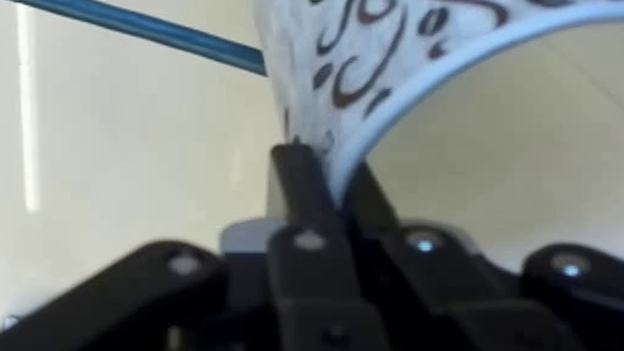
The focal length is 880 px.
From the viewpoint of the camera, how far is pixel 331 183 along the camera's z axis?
6.07 inches

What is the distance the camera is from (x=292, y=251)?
0.419ft

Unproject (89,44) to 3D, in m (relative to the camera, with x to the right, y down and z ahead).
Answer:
(-0.102, -0.061, 0.396)

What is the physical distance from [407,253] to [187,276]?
1.28 inches

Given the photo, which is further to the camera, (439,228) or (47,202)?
(47,202)

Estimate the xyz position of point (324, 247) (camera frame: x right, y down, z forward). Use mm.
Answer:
(1, 10, 129)

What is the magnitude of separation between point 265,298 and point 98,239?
14.74 inches

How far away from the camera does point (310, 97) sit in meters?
0.17

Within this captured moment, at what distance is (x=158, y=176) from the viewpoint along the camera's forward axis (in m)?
0.47

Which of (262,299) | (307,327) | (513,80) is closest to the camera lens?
(307,327)

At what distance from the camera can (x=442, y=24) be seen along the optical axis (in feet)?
0.51

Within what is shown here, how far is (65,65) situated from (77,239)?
0.382ft

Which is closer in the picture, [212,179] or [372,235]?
[372,235]

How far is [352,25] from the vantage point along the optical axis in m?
0.17

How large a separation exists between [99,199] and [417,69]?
1.108 ft

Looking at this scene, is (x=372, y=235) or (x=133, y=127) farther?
(x=133, y=127)

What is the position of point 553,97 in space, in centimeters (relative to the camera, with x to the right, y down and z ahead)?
(5.4, -1.8, 21.4)

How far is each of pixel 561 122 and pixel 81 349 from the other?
14.3 cm

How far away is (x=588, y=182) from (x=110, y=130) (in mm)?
277

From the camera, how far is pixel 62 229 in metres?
0.47

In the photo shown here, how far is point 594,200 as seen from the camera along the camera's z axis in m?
0.21

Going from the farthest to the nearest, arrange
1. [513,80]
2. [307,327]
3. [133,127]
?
[133,127], [513,80], [307,327]

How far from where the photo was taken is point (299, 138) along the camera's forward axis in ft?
0.58
